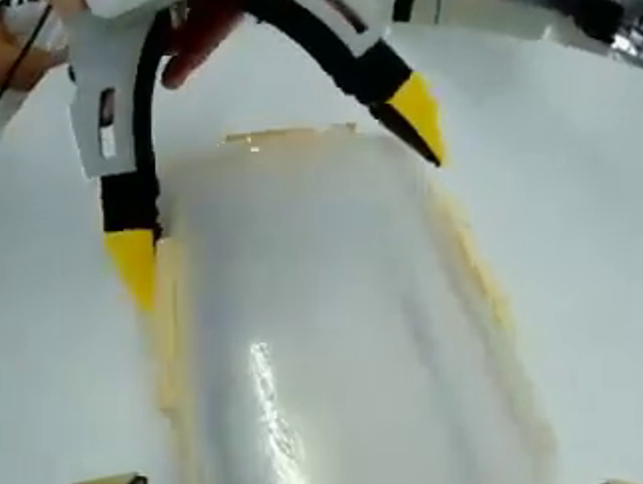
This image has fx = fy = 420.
Ranking the spot at column 186, row 363 and the spot at column 470, row 60 by depth, the farther comes out as the spot at column 470, row 60.
Ranking the spot at column 162, row 253 and the spot at column 574, row 271 by depth, the farther comes out as the spot at column 574, row 271.
Ranking the spot at column 132, row 257 and the spot at column 235, row 277 by depth, the farther comes out as the spot at column 235, row 277.
The distance between the lens and the spot at column 32, row 335 is 201 mm.
The straight-line distance between the spot at column 162, row 253 and the spot at column 32, row 335 is 121 mm.
